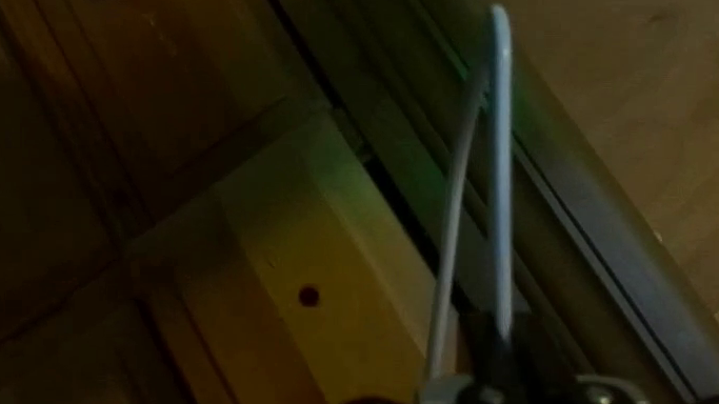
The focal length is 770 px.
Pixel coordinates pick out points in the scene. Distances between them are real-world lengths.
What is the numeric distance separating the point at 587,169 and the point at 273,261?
0.600 feet

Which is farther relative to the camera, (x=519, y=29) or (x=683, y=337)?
(x=519, y=29)

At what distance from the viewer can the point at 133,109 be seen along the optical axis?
1.881ft

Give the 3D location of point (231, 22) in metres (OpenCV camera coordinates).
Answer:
(-0.092, -0.128, 0.567)

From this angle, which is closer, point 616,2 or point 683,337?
point 683,337

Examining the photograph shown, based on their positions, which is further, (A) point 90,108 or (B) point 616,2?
(B) point 616,2

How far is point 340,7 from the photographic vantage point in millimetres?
538

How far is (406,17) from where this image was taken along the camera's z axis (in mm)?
493

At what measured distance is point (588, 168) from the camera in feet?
1.413

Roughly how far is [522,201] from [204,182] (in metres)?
0.229

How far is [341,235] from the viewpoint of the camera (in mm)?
429

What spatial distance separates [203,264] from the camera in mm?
445

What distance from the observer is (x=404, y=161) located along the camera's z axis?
512 millimetres

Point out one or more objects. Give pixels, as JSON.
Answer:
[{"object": "white coat hanger", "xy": [501, 174]}]

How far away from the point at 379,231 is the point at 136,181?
8.82 inches

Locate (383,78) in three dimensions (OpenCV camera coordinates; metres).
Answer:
(0.016, -0.082, 0.521)

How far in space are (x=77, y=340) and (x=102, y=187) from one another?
11.2 centimetres

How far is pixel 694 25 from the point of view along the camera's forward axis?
32.87 inches
